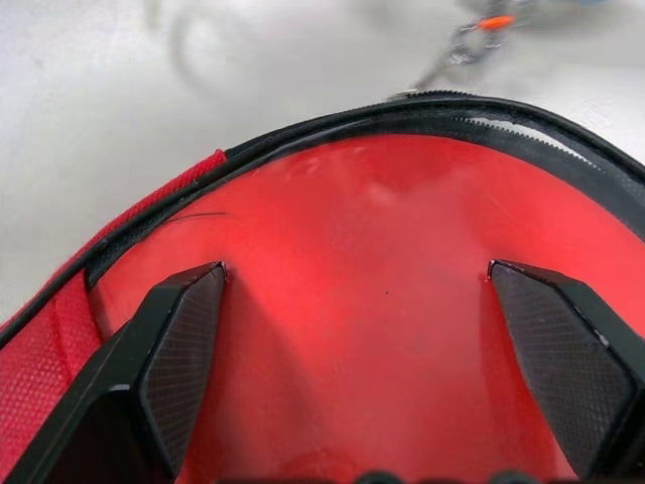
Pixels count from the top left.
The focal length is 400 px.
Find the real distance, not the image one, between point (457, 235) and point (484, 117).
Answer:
approx. 0.040 meters
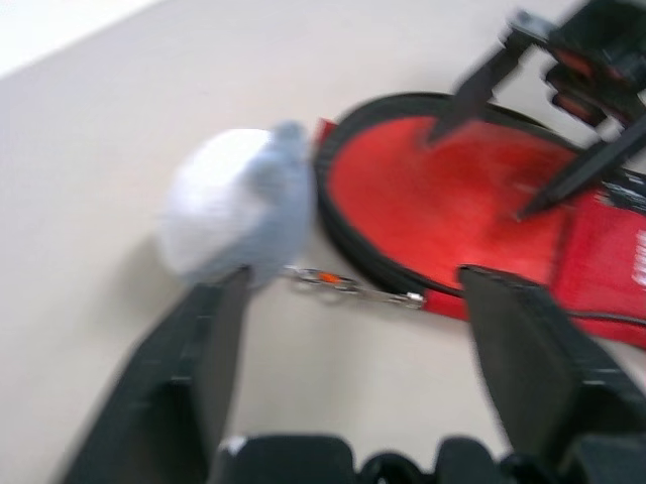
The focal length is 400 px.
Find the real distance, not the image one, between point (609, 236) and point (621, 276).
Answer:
approx. 0.025 meters
